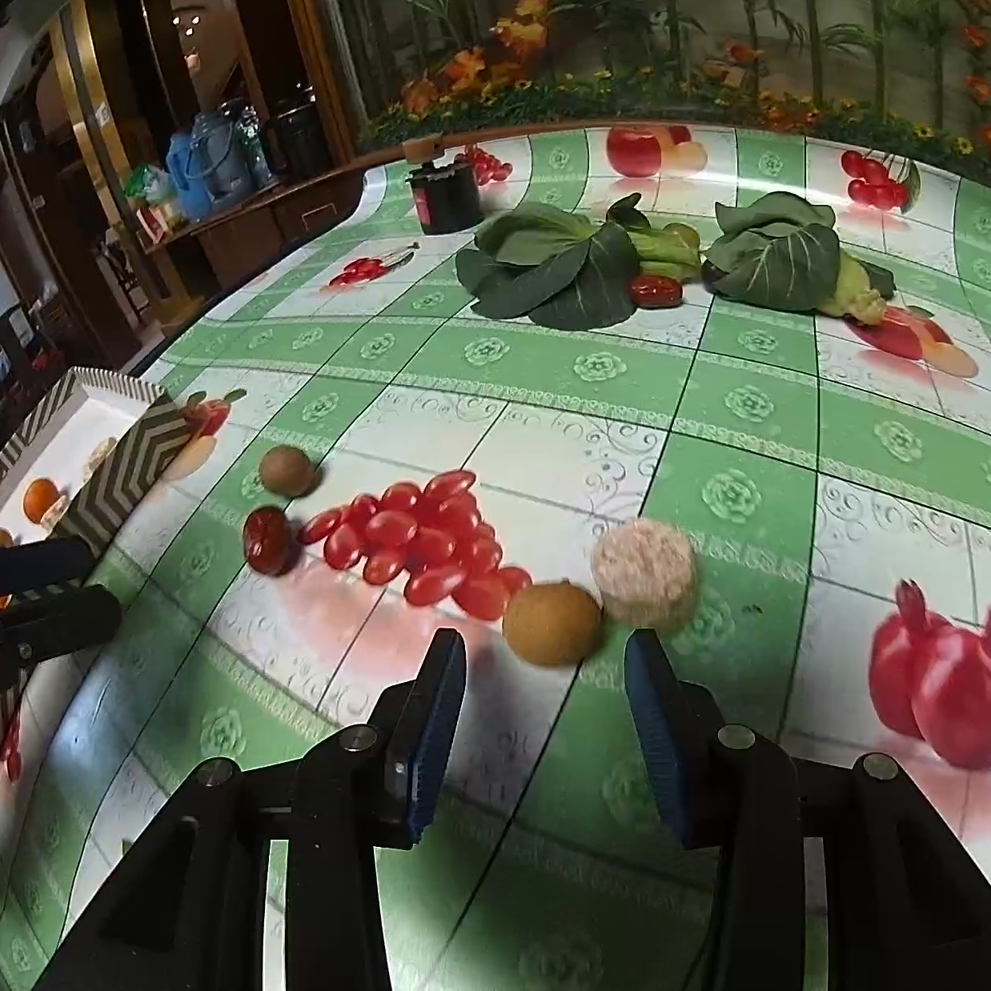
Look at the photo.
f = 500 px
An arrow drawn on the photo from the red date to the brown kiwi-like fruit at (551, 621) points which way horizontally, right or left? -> right
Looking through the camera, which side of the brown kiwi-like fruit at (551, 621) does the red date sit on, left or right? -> left
